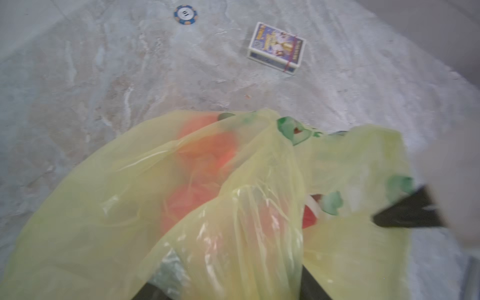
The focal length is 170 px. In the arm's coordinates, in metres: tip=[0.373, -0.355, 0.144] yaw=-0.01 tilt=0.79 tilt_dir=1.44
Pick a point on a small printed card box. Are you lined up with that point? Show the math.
Small printed card box: pixel (277, 48)
Spot straight below the gripper: (222, 230)
Offset right in the picture ≈ 0.089 m
Offset up in the picture ≈ 0.270 m
Picture right, in the arm's axes = (cos(yaw), sin(yaw)) = (cos(-0.01), sin(-0.01)) = (1.000, -0.010)
Picture up, in the arm's axes = (-sin(yaw), cos(yaw)) = (0.010, 1.000)
Move = offset right * picture right + offset up * picture up = 0.089 * (1.000, -0.010) + 0.270 * (0.010, 1.000) = (0.092, 0.269) m
Target = tip + move = (0.373, -0.355) + (0.092, 0.269) = (0.465, -0.086) m
Length of the move = sqrt(0.092^2 + 0.269^2) = 0.284 m
Lined up (within 0.02 m)? 0.284 >= 0.02, so no
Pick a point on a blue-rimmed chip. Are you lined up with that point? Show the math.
Blue-rimmed chip: pixel (185, 15)
Spot straight below the gripper: (222, 230)
Offset right in the picture ≈ -0.068 m
Offset up in the picture ≈ 0.324 m
Picture right, in the arm's axes = (cos(yaw), sin(yaw)) = (cos(-0.01), sin(-0.01)) = (1.000, -0.010)
Picture up, in the arm's axes = (-sin(yaw), cos(yaw)) = (0.010, 1.000)
Move = offset right * picture right + offset up * picture up = -0.068 * (1.000, -0.010) + 0.324 * (0.010, 1.000) = (-0.065, 0.325) m
Target = tip + move = (0.373, -0.355) + (-0.065, 0.325) = (0.308, -0.030) m
Length of the move = sqrt((-0.065)^2 + 0.325^2) = 0.331 m
Lined up (within 0.02 m)? 0.331 >= 0.02, so no
